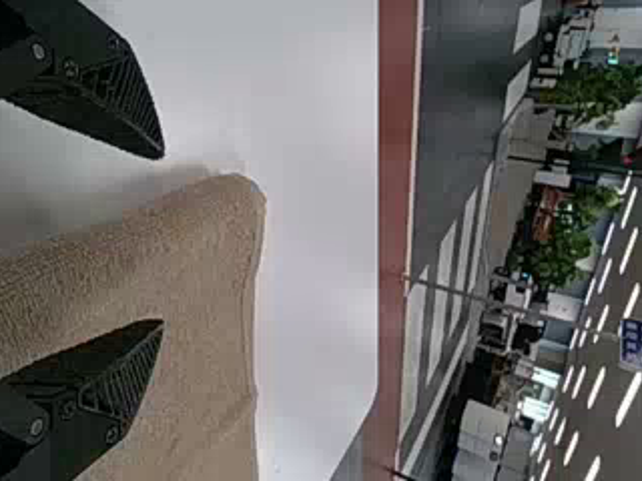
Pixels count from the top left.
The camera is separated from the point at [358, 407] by 67.5 cm.
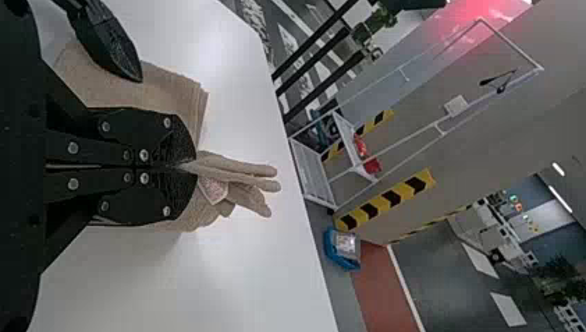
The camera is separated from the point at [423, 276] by 329.2 cm.
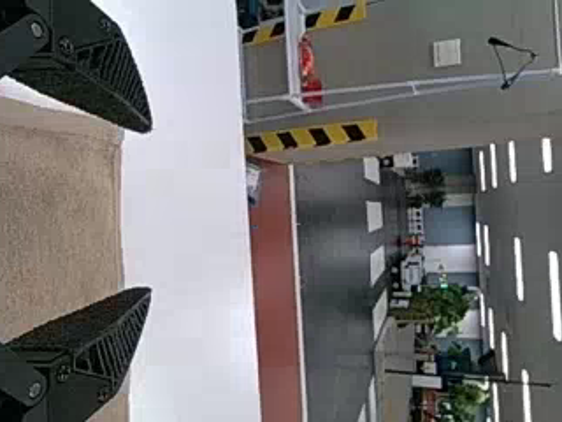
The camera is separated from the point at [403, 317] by 826.1 cm.
